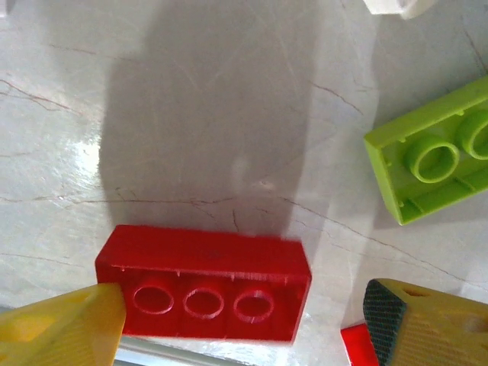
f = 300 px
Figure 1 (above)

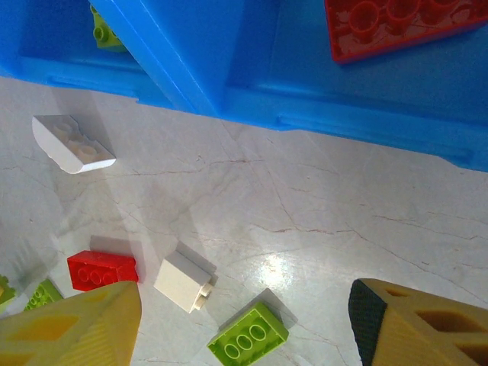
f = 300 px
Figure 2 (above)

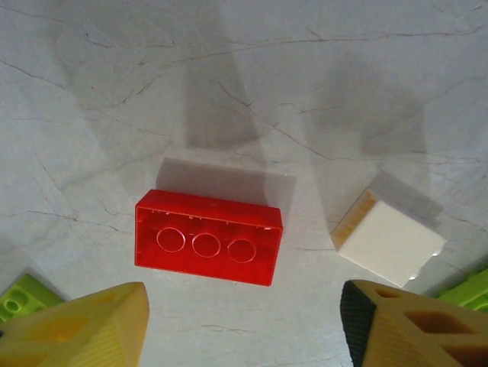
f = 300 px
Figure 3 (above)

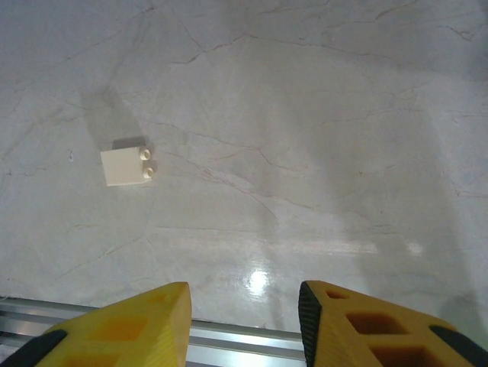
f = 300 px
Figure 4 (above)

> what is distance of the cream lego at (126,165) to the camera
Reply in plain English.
I'd say 26.0 cm.
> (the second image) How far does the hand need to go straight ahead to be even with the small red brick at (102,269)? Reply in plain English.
Around 13.4 cm forward.
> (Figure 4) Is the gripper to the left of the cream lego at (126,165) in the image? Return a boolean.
False
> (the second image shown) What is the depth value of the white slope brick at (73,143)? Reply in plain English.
Somewhere near 23.8 cm.
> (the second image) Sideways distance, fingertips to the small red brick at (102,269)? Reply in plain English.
Should be 12.4 cm left.
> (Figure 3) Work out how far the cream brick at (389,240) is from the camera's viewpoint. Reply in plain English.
Close to 13.5 cm.
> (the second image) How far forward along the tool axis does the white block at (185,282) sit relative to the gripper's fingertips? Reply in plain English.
10.6 cm along the approach axis.
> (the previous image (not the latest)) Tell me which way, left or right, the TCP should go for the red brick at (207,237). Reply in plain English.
Left, judging by the image.
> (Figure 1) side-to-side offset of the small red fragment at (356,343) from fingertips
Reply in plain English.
5.2 cm right, approximately.
